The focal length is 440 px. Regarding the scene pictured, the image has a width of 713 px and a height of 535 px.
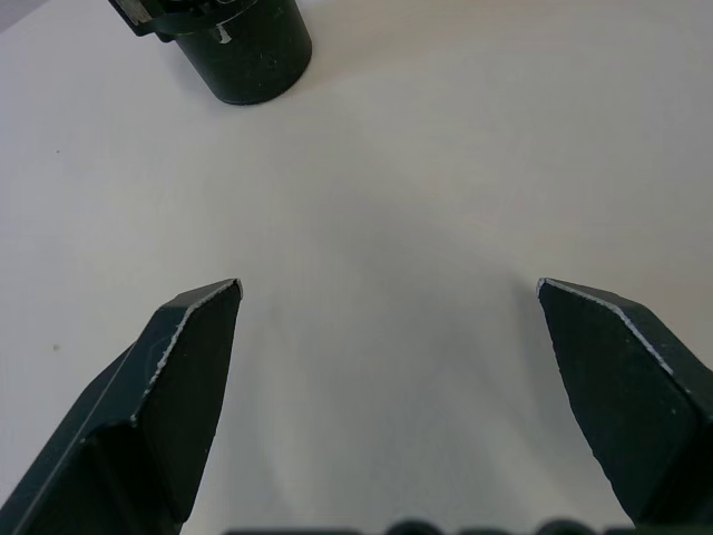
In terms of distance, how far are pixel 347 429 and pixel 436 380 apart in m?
0.03

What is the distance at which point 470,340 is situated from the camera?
0.368ft

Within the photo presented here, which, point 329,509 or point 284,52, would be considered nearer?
point 329,509

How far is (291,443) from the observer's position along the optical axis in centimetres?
11.2

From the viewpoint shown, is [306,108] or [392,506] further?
[306,108]

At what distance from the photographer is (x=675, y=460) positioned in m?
0.06

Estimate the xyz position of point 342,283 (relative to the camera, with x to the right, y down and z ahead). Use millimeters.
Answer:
(-4, 5, 129)

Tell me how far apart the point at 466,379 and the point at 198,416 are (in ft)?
0.21

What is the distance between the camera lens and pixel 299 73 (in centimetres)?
17.4

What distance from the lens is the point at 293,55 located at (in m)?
0.17

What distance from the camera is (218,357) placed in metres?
0.09

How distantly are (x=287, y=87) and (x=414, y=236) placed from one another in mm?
89

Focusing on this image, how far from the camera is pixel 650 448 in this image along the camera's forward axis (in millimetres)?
64

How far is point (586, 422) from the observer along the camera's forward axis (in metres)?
0.08

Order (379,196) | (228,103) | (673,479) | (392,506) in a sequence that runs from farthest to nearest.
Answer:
(228,103)
(379,196)
(392,506)
(673,479)

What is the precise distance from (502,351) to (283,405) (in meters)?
0.06

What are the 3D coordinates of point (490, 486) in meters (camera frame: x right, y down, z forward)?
(0.030, 0.050, 0.099)

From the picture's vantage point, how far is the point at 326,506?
10.5cm

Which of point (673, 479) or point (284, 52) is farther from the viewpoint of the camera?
point (284, 52)

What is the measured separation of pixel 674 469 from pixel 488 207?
0.263ft

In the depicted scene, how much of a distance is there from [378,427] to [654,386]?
0.211ft

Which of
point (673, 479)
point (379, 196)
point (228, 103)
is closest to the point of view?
point (673, 479)

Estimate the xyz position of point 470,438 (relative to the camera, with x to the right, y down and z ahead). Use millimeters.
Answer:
(27, 41, 104)
